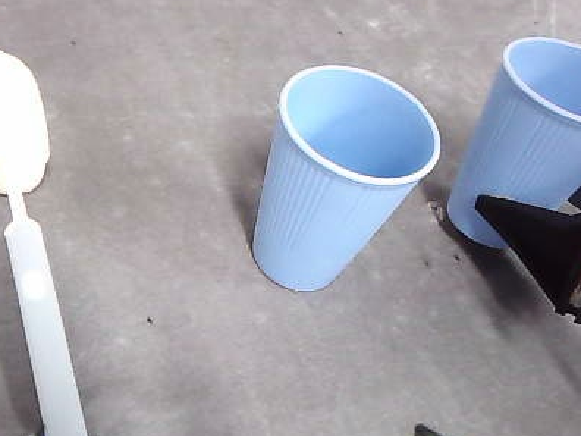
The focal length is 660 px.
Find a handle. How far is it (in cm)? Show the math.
Position in the image: (52, 367)
Endpoints: (33, 377), (72, 369)
Span in pixels = √((72 − 33)² + (377 − 369)²) = 40 px
True span ≈ 1.8 cm
Depth = focal length × true span ÷ span in pixels = 660 × 1.8 ÷ 40 = 29.7 cm
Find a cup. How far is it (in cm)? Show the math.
Position in the image: (355, 140)
Endpoints: (328, 283), (369, 72)
Span in pixels = √((369 − 328)² + (283 − 72)²) = 215 px
True span ≈ 11.3 cm
Depth = focal length × true span ÷ span in pixels = 660 × 11.3 ÷ 215 = 34.7 cm
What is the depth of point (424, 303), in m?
0.407
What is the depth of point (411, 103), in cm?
33.8
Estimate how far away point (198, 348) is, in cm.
35.4
